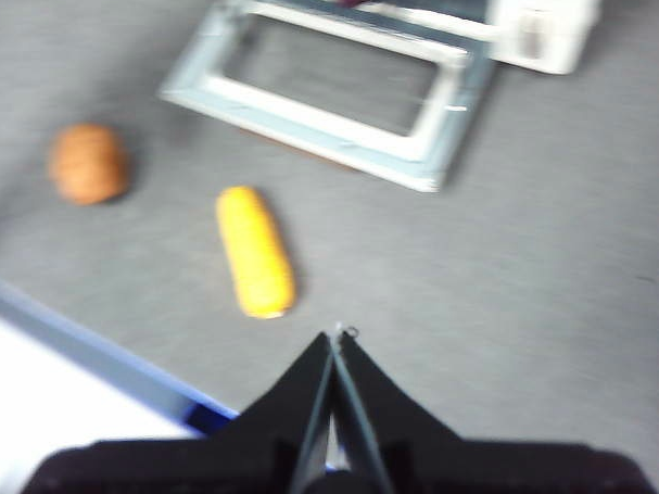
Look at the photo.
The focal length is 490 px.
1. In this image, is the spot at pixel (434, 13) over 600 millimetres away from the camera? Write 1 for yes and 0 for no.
0
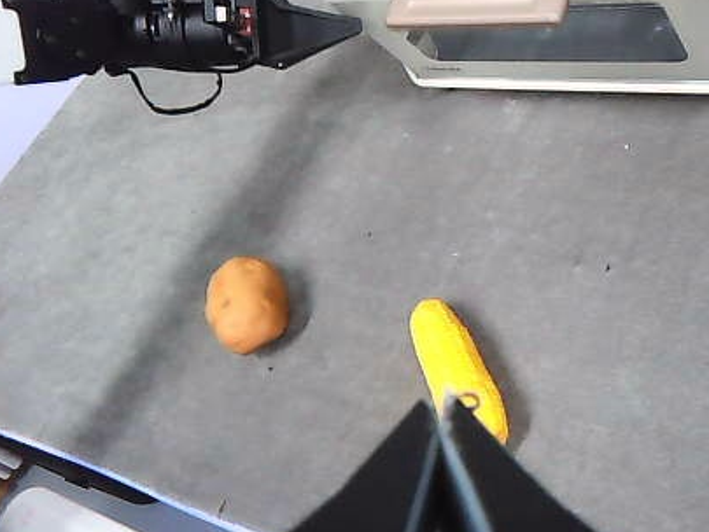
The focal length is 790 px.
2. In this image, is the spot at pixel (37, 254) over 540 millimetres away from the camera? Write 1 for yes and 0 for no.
1
